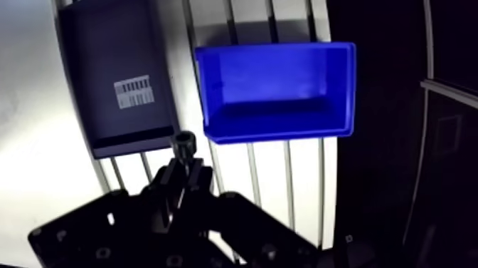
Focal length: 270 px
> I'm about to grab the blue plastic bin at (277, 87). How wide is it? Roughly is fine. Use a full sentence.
A gripper closing on the blue plastic bin at (277, 87) needs an opening of about 10 centimetres.
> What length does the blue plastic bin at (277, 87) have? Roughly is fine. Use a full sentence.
From one end to the other, the blue plastic bin at (277, 87) is roughly 17 centimetres.
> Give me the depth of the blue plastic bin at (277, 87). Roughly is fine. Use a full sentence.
The z-distance from the camera to the blue plastic bin at (277, 87) is 34 centimetres.
